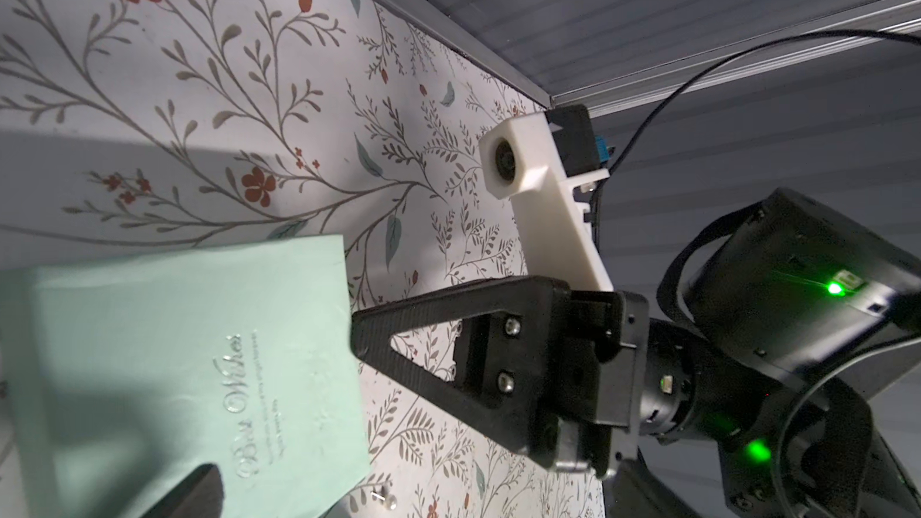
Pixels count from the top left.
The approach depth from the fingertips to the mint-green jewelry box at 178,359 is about 2 cm.
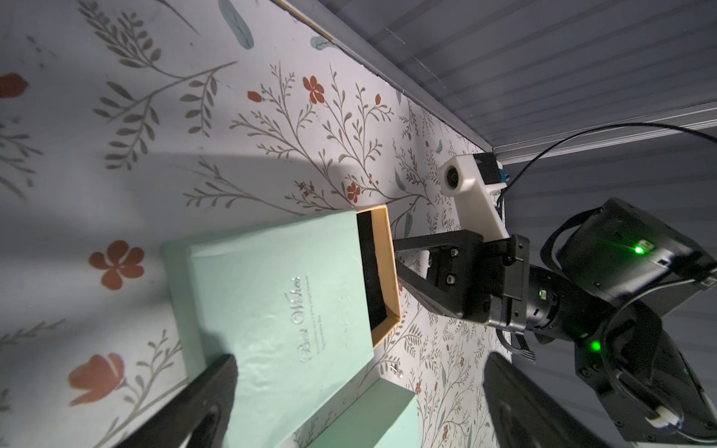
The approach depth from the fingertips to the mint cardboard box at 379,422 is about 4 cm.
